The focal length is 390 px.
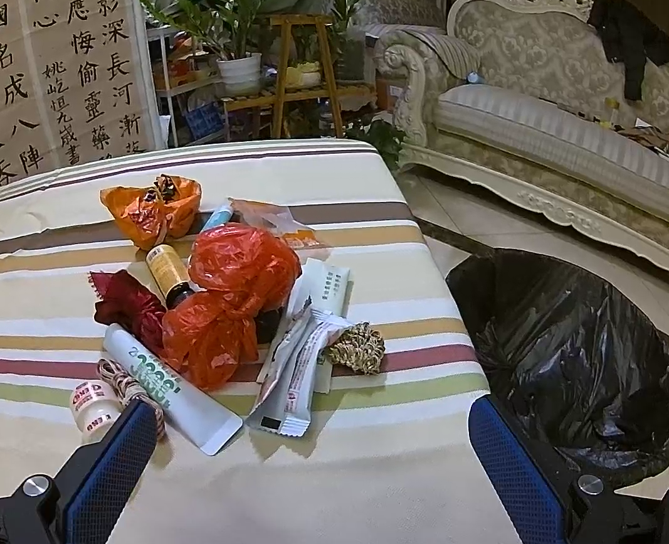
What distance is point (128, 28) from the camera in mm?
806

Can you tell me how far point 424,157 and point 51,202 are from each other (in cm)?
153.9

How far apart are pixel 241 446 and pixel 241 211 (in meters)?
0.169

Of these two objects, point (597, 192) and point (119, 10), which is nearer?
point (119, 10)

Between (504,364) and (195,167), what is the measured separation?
40.5 centimetres

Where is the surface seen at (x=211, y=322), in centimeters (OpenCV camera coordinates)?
(-5.6, 2.3, 17.0)

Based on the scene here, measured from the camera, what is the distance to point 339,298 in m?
0.221

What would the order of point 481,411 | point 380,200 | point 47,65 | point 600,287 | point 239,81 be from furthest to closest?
1. point 239,81
2. point 47,65
3. point 600,287
4. point 380,200
5. point 481,411

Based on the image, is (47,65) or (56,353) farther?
(47,65)

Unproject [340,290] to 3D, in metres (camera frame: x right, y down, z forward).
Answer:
(0.004, 0.011, 0.226)

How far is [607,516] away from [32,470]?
0.742 feet

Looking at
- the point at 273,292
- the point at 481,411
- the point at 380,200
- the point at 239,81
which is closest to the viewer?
the point at 481,411

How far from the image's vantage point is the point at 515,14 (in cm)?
156.5

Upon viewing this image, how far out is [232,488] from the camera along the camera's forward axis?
0.139 metres

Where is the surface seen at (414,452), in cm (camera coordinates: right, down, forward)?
(3.6, 7.9, 15.5)

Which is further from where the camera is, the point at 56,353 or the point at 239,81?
the point at 239,81

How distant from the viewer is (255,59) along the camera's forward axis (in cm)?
111.9

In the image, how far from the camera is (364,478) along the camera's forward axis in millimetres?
145

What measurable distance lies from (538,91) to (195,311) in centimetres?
208.4

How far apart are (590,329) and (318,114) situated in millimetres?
1268

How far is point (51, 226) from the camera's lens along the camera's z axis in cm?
30.3

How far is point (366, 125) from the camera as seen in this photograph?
1.548 metres

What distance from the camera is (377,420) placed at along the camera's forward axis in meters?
0.168
